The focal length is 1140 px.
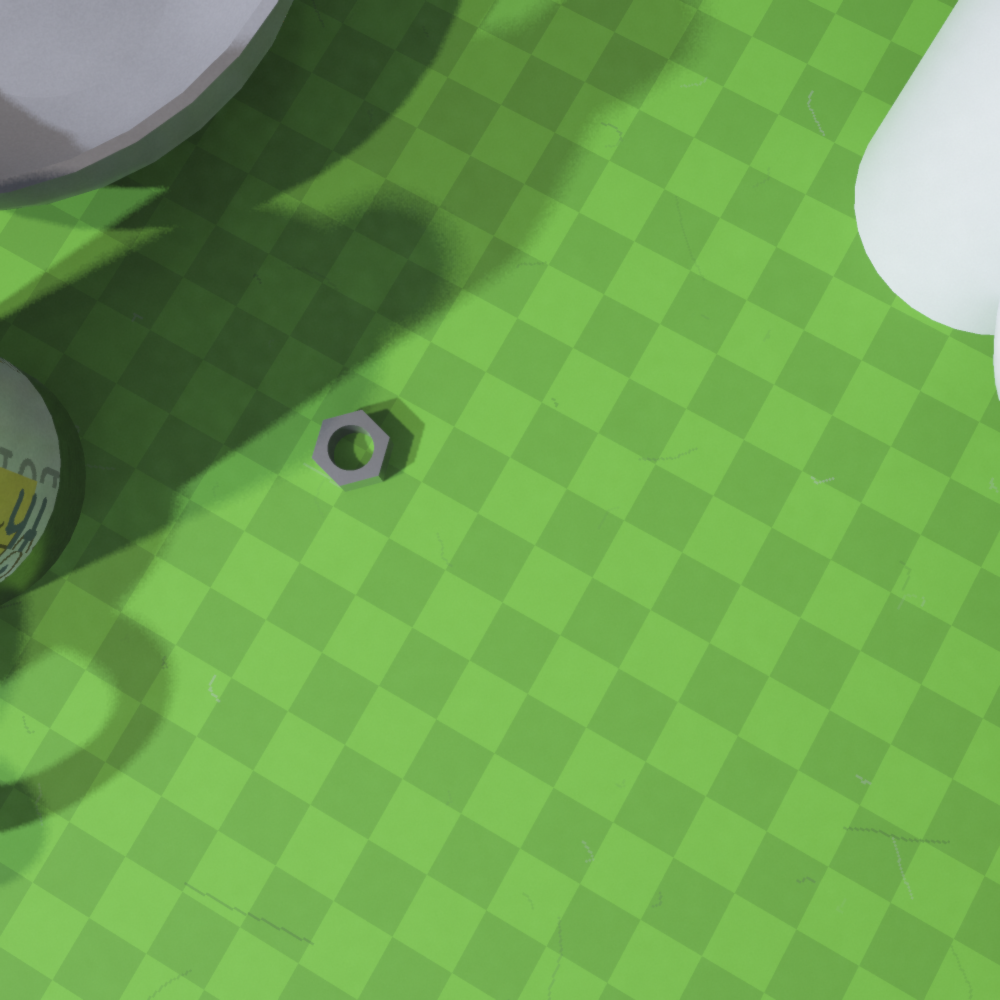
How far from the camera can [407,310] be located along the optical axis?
274 mm

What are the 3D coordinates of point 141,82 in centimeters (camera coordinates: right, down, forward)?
(-8.8, -10.3, 28.0)

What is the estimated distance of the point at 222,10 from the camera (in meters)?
0.279

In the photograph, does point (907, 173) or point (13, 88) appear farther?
point (13, 88)

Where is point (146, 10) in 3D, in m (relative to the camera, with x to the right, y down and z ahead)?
(-0.088, -0.122, 0.284)

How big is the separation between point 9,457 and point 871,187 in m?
0.198

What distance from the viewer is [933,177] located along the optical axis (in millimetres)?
229

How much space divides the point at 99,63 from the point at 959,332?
8.66 inches

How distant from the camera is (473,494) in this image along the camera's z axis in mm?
267

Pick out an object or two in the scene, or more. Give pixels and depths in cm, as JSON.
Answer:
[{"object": "nut", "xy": [342, 429], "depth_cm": 26.4}]

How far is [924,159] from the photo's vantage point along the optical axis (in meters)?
0.230

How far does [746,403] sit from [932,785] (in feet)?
0.314

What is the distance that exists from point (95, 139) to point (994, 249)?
0.676 ft

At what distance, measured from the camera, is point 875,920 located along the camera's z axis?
0.250m

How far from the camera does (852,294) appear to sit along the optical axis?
0.892 ft

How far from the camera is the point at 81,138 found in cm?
27.6

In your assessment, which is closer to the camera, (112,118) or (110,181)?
(110,181)

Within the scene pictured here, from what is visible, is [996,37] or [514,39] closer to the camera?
[996,37]
